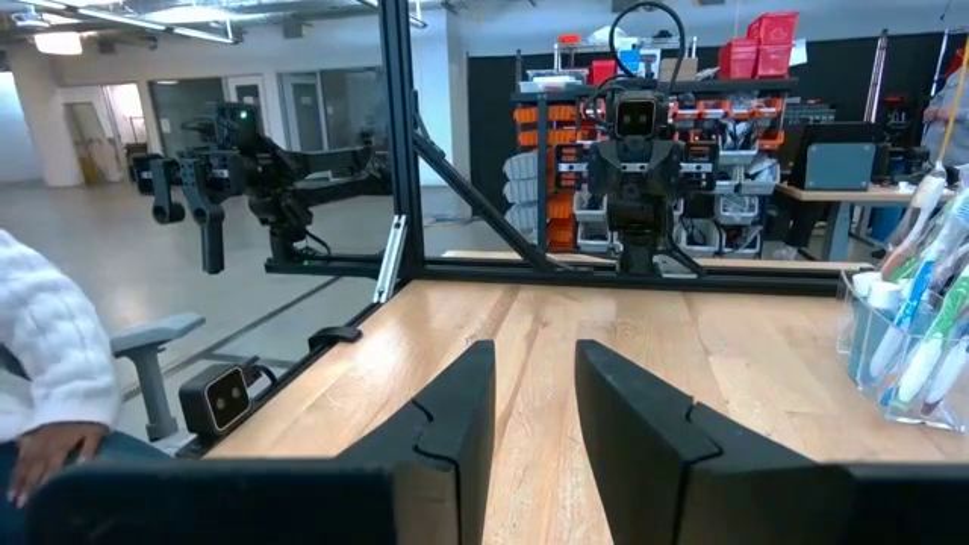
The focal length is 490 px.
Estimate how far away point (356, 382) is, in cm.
49.4
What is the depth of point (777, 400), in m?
0.439
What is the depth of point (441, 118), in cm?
452.7
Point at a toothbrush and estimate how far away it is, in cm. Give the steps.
Pixel: (930, 189)
Opposite edges: (887, 278), (937, 176)
Apparent size = √((937 − 887)² + (278 − 176)²) = 114 px
Physical size ≈ 10.2 cm
Depth = focal length × physical size ÷ apparent size = 490 × 10.2 ÷ 114 = 43.8 cm
